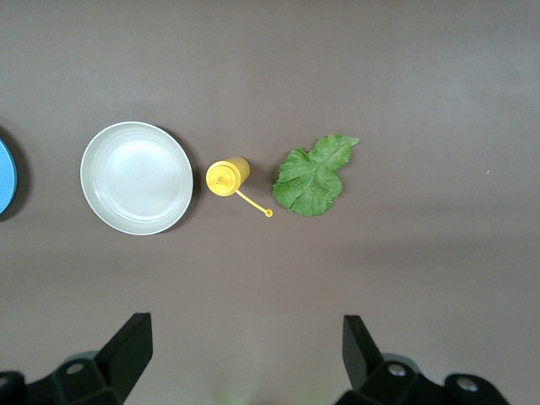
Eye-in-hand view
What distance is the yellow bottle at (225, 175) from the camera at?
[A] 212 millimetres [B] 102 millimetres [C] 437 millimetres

C

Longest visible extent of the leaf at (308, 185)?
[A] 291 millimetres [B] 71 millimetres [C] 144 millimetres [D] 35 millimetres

C

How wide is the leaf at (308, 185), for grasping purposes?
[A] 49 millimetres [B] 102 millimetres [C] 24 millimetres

B

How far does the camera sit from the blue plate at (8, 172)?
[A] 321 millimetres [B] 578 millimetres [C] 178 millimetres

B

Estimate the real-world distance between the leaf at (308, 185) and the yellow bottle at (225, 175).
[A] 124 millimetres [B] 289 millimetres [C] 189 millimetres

C

